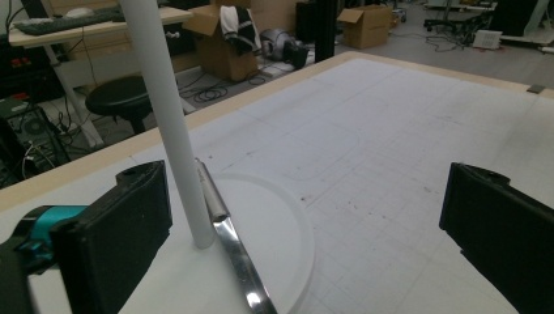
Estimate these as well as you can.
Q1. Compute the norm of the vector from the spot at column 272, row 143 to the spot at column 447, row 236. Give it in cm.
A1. 25.0

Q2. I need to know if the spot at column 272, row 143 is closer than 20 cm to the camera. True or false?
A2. false

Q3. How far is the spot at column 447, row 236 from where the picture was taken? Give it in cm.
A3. 27.7

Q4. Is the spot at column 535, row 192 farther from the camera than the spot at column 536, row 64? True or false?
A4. false

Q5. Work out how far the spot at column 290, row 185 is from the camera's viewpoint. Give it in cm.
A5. 35.0

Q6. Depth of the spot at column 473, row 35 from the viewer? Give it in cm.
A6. 292.9

